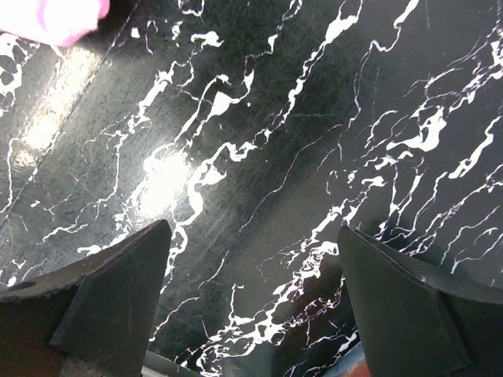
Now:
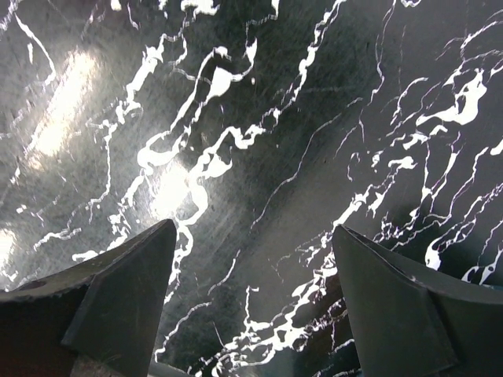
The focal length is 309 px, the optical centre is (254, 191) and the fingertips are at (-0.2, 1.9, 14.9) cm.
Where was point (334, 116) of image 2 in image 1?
[317, 138]
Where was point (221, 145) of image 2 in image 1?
[217, 158]
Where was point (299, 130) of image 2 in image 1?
[286, 148]
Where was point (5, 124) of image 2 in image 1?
[30, 130]
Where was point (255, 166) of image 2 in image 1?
[246, 177]
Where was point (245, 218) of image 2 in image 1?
[235, 222]
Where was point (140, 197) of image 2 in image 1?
[143, 199]
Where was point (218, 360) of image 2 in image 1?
[202, 351]
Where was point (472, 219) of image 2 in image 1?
[433, 233]
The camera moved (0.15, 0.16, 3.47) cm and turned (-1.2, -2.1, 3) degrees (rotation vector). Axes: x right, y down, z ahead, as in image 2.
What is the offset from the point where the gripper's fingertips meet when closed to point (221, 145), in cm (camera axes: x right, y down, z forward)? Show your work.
Match in image 1: (217, 158)
Lens distortion: small
Without the rotation = (217, 158) rotated by (1.2, 2.1, -3) degrees = (227, 153)
Parallax in y = 153 - 145 = 8 px, too small to triangulate
Estimated depth ≈ 23.1 cm
Right of the camera = (x - centre x) * depth / focal length = (221 - 254) * 23.1 / 309 = -2.5 cm
Down from the camera = (y - centre y) * depth / focal length = (145 - 191) * 23.1 / 309 = -3.4 cm
From the fingertips = (right, down, depth) - fingertips = (-2.5, -3.4, 23.1) - (-0.2, 1.9, 14.9) = (-2.3, -5.3, 8.2) cm
Is that point where the fingertips would close? no
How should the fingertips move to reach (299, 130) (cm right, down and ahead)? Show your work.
Match in image 1: (286, 148)
Lens distortion: small
Without the rotation = (286, 148) rotated by (1.2, 2.1, -3) degrees = (295, 139)
Parallax in y = 139 - 130 = 9 px, too small to triangulate
Estimated depth ≈ 23.2 cm
Right of the camera = (x - centre x) * depth / focal length = (299 - 254) * 23.2 / 309 = 3.4 cm
Down from the camera = (y - centre y) * depth / focal length = (130 - 191) * 23.2 / 309 = -4.6 cm
From the fingertips = (right, down, depth) - fingertips = (3.4, -4.6, 23.2) - (-0.2, 1.9, 14.9) = (3.6, -6.5, 8.3) cm
Is that point where the fingertips would close? no
